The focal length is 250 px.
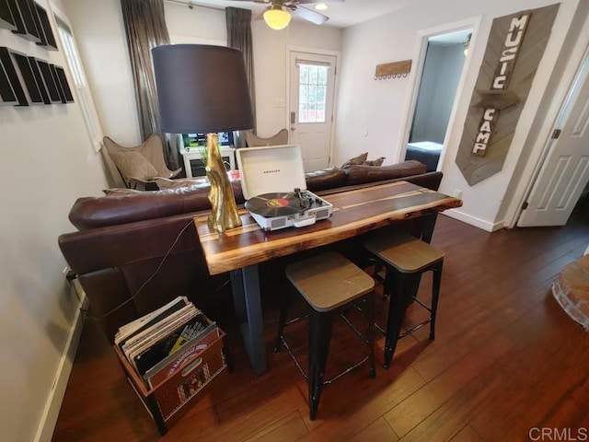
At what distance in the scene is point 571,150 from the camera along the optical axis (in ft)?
8.18

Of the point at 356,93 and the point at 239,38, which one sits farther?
the point at 356,93

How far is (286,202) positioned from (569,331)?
2058mm

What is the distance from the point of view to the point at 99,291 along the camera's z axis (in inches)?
50.3

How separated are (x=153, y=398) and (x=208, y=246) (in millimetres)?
676

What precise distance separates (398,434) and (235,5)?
4.59 m

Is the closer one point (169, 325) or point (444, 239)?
point (169, 325)

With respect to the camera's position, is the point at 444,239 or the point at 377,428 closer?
the point at 377,428

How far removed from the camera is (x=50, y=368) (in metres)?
1.23

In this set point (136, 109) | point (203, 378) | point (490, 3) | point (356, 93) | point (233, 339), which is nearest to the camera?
point (203, 378)

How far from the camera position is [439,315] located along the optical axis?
1744mm

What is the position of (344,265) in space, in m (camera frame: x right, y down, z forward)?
(0.24, 0.22, 1.22)

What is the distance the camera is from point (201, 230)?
3.69 ft

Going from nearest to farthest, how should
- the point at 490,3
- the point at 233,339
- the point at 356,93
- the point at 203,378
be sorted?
the point at 203,378 < the point at 233,339 < the point at 490,3 < the point at 356,93

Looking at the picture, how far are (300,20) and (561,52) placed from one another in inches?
130

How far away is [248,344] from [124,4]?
3.99 m

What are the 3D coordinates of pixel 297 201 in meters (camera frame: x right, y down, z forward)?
(0.01, -0.09, 1.14)

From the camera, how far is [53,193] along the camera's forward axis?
1.63m

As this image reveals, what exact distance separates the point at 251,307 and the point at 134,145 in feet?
11.2

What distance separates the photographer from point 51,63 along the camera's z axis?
6.02 ft

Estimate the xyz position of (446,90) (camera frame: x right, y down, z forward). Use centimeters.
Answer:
(310, -265, 510)

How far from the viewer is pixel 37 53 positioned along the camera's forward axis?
5.74 feet

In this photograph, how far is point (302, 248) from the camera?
1011 mm
